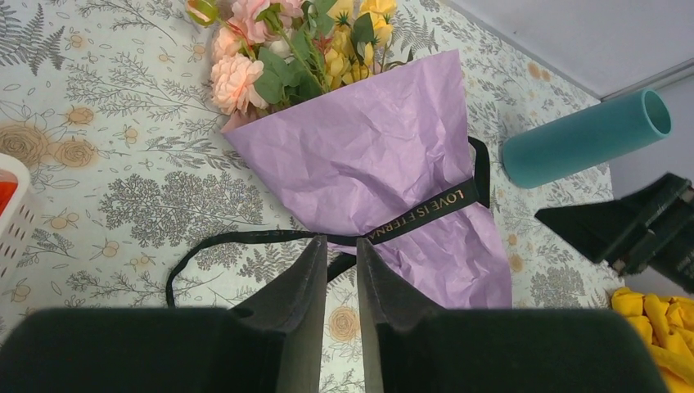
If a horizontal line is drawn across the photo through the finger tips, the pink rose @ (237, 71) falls above it.
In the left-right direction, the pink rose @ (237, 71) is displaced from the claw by 4.4 inches to the left.
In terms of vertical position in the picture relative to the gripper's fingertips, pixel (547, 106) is further up.
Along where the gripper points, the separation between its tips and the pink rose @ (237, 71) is 9.8 inches.
